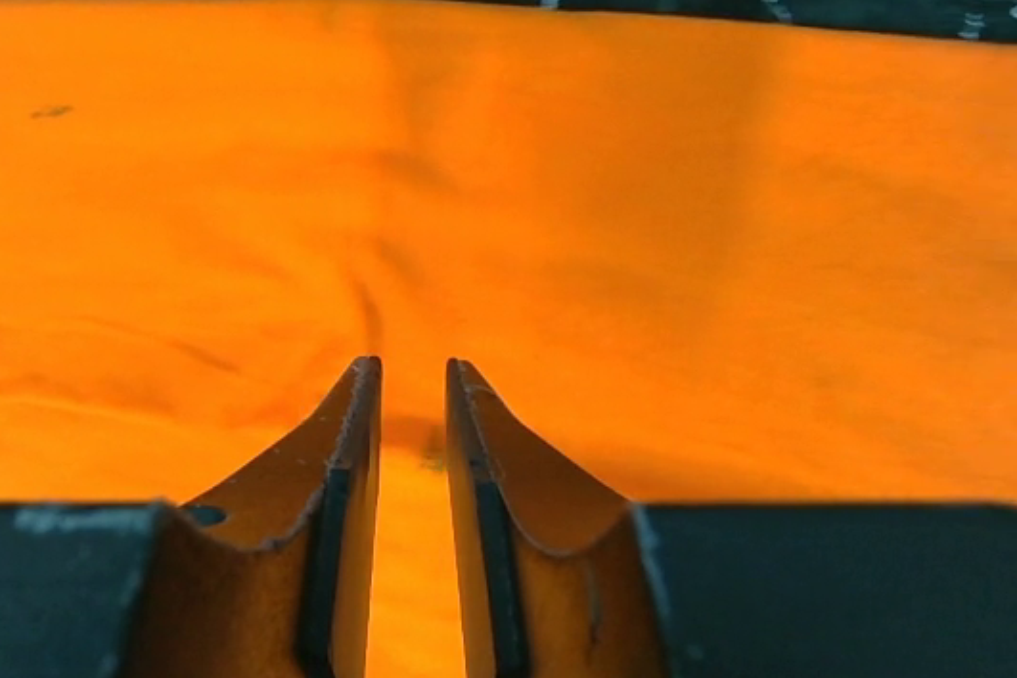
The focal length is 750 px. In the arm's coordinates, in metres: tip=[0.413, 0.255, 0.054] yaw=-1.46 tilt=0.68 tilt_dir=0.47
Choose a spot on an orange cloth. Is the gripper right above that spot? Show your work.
Orange cloth: pixel (108, 228)
Going straight down, the gripper lands at: (453, 325)
Offset right in the picture ≈ -0.095 m
Offset up in the picture ≈ 0.022 m
Picture right, in the arm's axes = (cos(yaw), sin(yaw)) = (cos(-1.46), sin(-1.46)) = (0.111, -0.994)
Picture up, in the arm's axes = (-sin(yaw), cos(yaw)) = (0.994, 0.111)
Move = offset right * picture right + offset up * picture up = -0.095 * (0.111, -0.994) + 0.022 * (0.994, 0.111) = (0.011, 0.097) m
Target = tip + move = (0.413, 0.255) + (0.011, 0.097) = (0.424, 0.352) m
Distance to move = sqrt(0.011^2 + 0.097^2) = 0.098 m
Lined up (within 0.02 m)? 0.098 >= 0.02, so no
